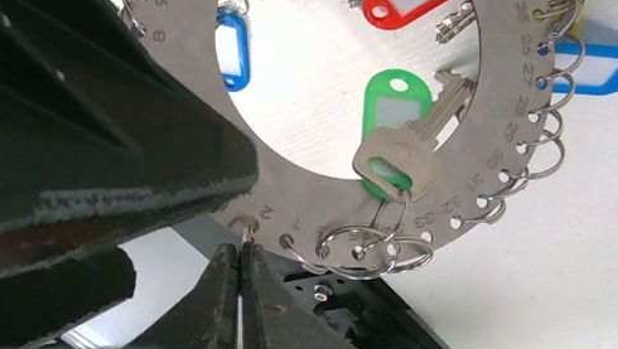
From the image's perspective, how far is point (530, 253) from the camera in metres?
0.312

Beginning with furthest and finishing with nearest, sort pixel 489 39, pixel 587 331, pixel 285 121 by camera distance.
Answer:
1. pixel 587 331
2. pixel 285 121
3. pixel 489 39

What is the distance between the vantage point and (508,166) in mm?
176

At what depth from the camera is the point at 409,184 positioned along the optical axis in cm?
17.2

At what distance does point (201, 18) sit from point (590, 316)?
290 mm

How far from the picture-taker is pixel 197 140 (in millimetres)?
105

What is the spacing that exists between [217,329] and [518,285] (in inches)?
11.33

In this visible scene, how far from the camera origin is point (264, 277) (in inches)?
4.43

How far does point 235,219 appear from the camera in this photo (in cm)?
16.7

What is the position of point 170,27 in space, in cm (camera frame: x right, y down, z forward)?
(-4.3, -4.6, 16.6)

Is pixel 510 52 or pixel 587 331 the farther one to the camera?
pixel 587 331

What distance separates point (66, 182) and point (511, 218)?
0.866 feet

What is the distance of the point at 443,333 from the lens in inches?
15.68

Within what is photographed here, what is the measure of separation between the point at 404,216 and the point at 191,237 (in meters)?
0.266

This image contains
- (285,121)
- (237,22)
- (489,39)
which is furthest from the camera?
(285,121)

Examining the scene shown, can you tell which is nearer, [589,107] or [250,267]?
[250,267]

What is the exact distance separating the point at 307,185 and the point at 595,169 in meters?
0.155

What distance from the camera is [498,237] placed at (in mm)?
311

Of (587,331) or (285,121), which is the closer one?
(285,121)

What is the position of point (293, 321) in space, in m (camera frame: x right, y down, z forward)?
(-0.003, 0.024, 0.089)

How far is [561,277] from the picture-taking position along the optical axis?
31.9cm

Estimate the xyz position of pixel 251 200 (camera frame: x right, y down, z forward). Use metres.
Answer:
(-0.018, 0.008, 0.169)
